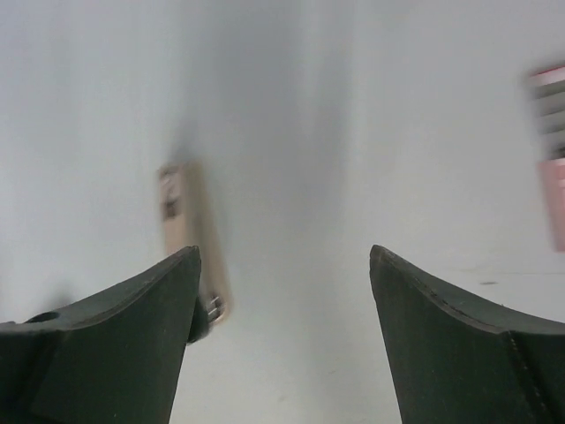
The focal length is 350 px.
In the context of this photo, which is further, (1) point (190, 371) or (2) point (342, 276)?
(1) point (190, 371)

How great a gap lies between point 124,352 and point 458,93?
26.9 cm

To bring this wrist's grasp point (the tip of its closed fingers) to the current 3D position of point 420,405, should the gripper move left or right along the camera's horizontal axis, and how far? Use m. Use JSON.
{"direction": "right", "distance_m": 0.038}

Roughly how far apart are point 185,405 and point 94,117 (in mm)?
297

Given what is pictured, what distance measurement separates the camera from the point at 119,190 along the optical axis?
0.329 m

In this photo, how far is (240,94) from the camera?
11.41 inches

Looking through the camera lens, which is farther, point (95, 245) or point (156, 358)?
point (95, 245)

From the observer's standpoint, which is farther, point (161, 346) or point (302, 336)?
point (302, 336)

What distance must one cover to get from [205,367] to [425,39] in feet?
1.132

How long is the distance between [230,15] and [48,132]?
21.5 cm

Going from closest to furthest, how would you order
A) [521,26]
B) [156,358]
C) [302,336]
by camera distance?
[156,358], [521,26], [302,336]

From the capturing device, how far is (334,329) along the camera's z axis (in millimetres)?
301

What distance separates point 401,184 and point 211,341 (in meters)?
0.226

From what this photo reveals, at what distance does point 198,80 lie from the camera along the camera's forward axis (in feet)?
0.972

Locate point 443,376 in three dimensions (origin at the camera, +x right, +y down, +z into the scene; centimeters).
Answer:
(3.7, 3.8, 7.9)

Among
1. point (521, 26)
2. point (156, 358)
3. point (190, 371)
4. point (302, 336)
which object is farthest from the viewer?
point (190, 371)

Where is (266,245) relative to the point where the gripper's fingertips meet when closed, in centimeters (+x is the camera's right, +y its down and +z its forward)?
(-1.7, 1.0, 15.5)

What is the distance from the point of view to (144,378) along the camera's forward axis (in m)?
0.092

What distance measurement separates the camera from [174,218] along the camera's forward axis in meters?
0.278

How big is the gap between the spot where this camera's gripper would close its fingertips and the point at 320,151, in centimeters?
15.2

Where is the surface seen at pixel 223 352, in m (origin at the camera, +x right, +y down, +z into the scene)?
(-0.060, 0.132, 0.329)

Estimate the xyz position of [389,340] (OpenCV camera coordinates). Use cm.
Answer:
(3.6, 4.4, 12.1)

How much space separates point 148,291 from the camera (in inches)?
3.75

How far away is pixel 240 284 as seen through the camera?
315 millimetres

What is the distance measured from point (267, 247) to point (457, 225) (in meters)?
0.156

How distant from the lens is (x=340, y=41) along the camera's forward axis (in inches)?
10.50

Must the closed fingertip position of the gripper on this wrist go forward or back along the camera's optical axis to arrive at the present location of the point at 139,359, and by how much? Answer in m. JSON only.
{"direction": "back", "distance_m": 0.061}
